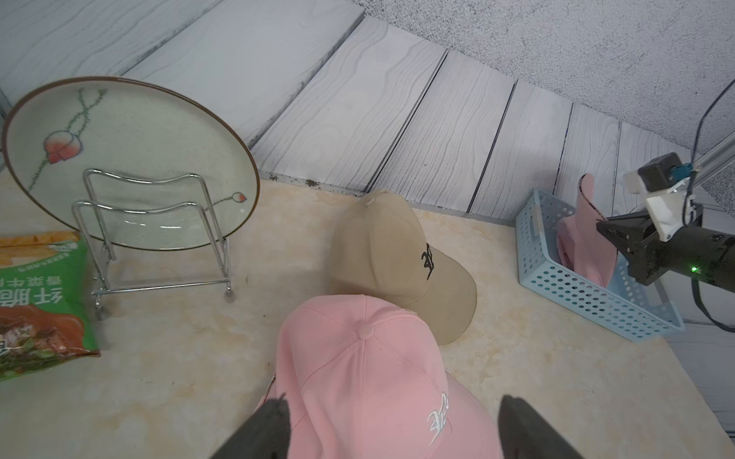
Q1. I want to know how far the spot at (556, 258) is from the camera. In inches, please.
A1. 21.1 in

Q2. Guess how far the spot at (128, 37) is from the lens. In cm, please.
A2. 34.4 cm

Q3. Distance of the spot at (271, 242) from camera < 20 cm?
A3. no

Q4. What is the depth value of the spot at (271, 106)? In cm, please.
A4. 41.2 cm

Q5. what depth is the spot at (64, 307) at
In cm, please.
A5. 27.2 cm

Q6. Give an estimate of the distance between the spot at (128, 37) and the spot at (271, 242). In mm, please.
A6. 258 mm

